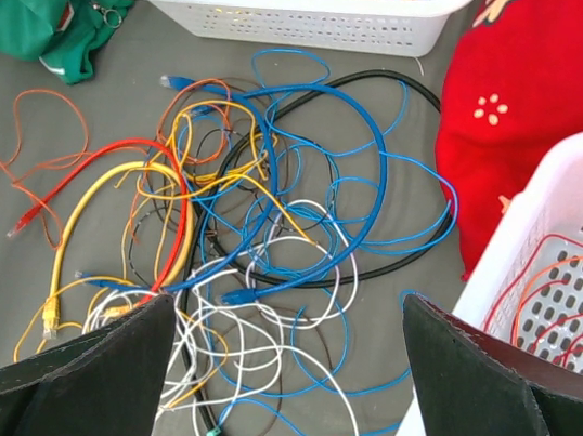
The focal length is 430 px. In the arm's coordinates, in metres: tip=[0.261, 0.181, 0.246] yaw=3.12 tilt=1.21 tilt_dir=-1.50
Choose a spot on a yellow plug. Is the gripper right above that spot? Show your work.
Yellow plug: pixel (50, 316)
Spot straight below the gripper: (359, 354)
Gap right in the picture ≈ -0.314 m
Gap up in the picture ≈ 0.042 m
Picture right, in the arm's axes = (cos(yaw), sin(yaw)) = (cos(3.12), sin(3.12)) = (-1.000, 0.022)
Picture up, in the arm's axes = (-sin(yaw), cos(yaw)) = (-0.022, -1.000)
Move = gap right * picture right + gap up * picture up = -0.314 * (-1.000, 0.022) + 0.042 * (-0.022, -1.000) = (0.313, -0.049) m
New position = tip + move = (0.261, 0.181) + (0.313, -0.049) = (0.574, 0.132) m
Distance to move = sqrt(0.313^2 + (-0.049)^2) = 0.317 m
Lined up (within 0.02 m)? 0.317 >= 0.02, so no
